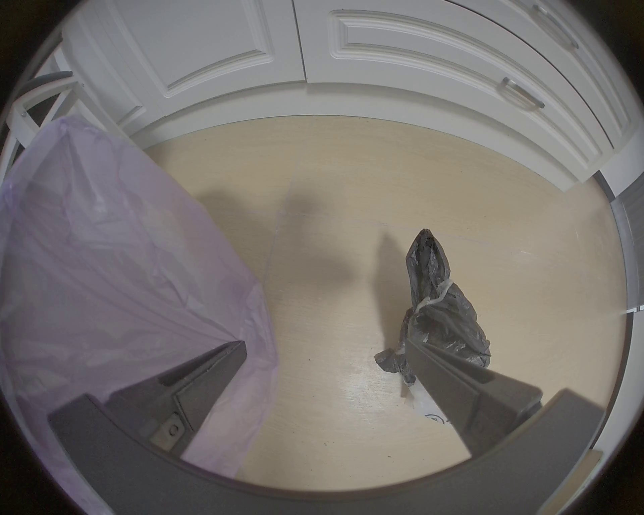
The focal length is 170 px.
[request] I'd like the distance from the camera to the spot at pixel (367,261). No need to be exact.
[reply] 22 centimeters.
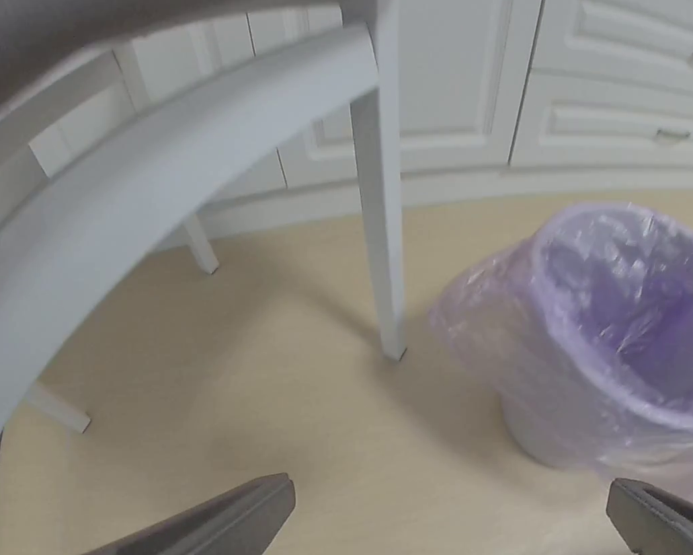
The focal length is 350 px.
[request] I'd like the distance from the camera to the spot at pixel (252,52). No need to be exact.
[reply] 44 centimeters.
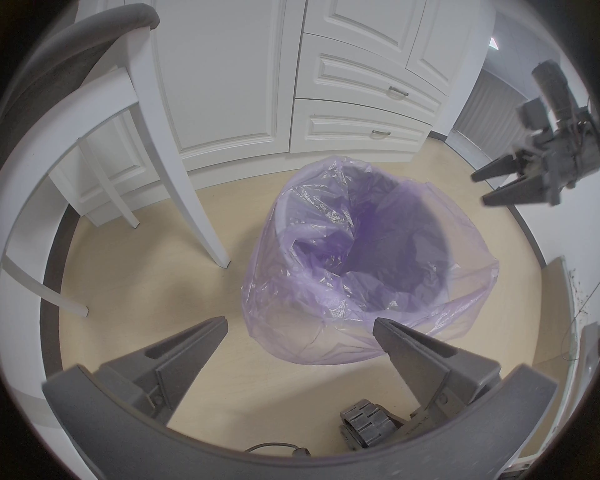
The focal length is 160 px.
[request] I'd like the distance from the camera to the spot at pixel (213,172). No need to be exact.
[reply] 46 centimeters.
